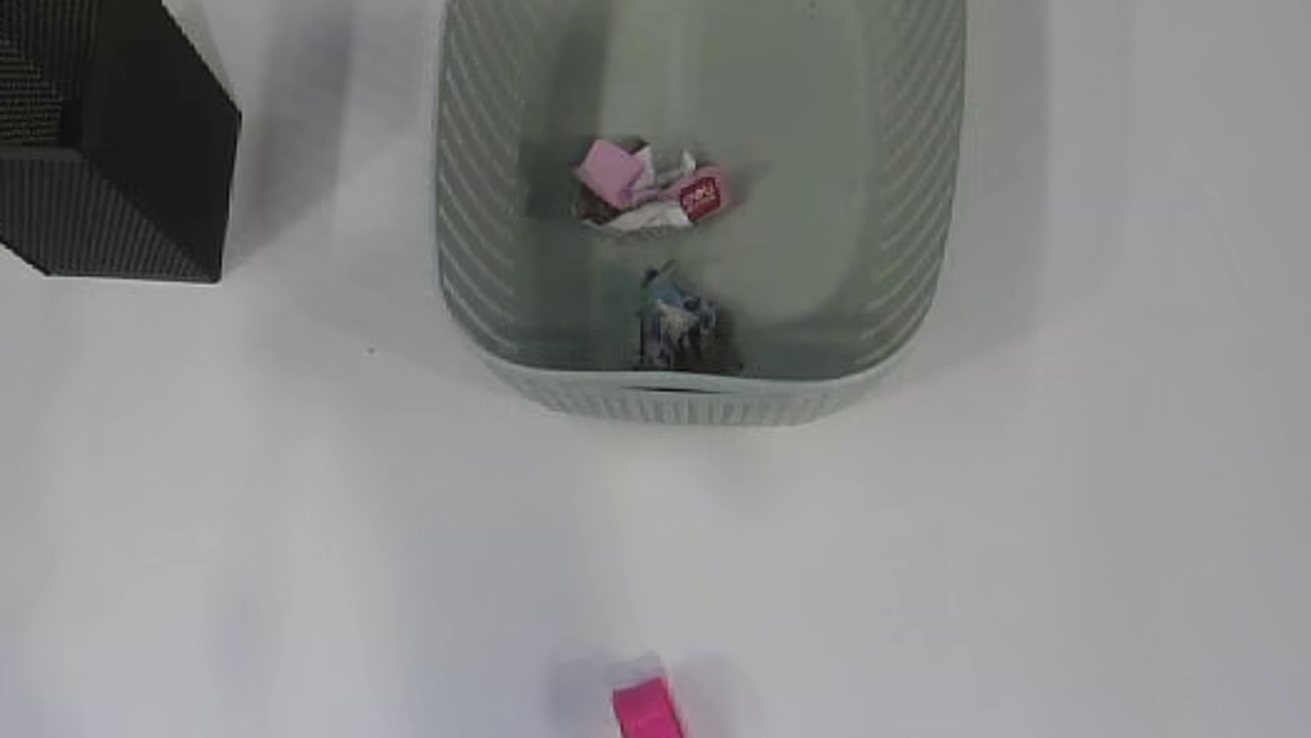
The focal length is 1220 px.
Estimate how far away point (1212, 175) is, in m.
0.43
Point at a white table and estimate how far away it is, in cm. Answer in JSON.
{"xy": [1160, 607], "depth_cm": 40.9}
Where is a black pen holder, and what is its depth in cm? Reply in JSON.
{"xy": [51, 118], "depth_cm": 47.2}
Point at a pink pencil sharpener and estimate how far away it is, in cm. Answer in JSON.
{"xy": [654, 736], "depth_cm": 38.8}
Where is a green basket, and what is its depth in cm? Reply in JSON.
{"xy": [489, 280], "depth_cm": 42.7}
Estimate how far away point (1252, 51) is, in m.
0.44
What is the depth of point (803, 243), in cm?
44.6
